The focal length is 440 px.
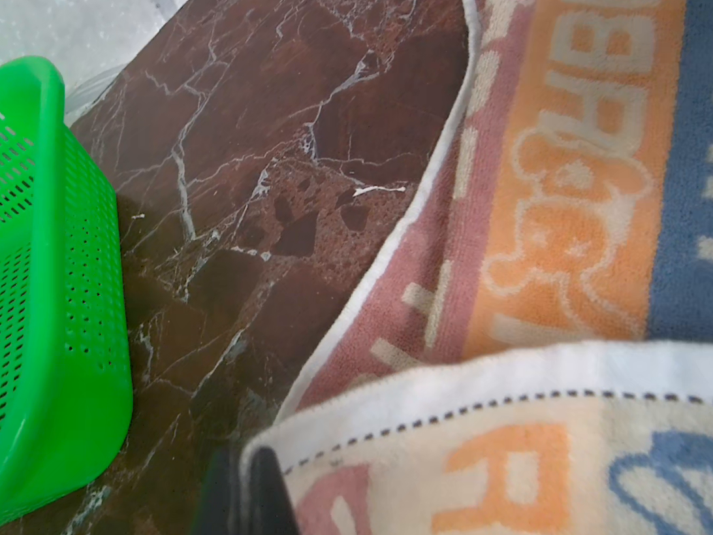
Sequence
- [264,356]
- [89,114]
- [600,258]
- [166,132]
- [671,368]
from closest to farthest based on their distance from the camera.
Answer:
[671,368] → [600,258] → [264,356] → [166,132] → [89,114]

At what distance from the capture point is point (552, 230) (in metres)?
0.20

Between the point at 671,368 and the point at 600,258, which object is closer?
the point at 671,368

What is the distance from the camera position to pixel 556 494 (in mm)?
154

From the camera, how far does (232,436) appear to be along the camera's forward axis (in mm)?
214

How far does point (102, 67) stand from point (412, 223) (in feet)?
1.16

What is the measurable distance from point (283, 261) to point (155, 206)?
0.11 meters

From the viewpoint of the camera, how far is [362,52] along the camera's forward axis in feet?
0.93

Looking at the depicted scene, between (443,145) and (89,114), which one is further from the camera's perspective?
(89,114)

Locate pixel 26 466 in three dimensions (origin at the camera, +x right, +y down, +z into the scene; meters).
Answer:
(-0.111, 0.064, 0.133)

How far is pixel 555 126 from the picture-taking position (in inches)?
8.55

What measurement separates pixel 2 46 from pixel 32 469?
34.6cm

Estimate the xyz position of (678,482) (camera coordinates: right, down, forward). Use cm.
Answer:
(8.4, 5.4, 15.2)

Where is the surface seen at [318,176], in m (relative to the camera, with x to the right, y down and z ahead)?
(-0.024, -0.050, 0.257)

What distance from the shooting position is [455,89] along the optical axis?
0.26m

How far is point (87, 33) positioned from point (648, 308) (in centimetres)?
44.5

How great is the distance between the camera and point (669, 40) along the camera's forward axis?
22.9 centimetres

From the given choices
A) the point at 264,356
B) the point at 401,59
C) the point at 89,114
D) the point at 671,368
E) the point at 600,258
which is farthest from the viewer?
the point at 89,114

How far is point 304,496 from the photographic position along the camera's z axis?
0.449ft

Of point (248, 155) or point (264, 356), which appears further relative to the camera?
point (248, 155)

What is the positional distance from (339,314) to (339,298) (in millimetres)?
14

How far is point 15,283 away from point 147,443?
0.577 ft

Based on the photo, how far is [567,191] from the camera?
20.8cm
